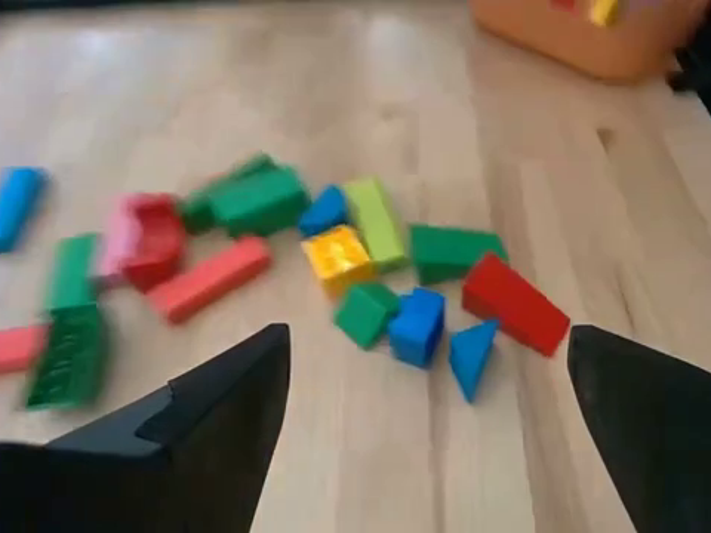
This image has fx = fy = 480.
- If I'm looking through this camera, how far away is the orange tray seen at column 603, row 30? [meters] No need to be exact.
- Maybe 0.36 meters.
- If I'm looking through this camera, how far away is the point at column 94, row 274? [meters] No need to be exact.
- Maybe 0.32 meters.
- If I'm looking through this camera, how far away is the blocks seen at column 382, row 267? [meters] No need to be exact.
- Maybe 0.31 meters.
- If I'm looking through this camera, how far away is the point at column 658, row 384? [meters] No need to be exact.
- Maybe 0.07 meters.
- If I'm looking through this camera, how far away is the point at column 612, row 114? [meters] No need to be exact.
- Maybe 0.38 meters.
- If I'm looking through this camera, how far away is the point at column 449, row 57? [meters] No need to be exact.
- Maybe 0.46 meters.
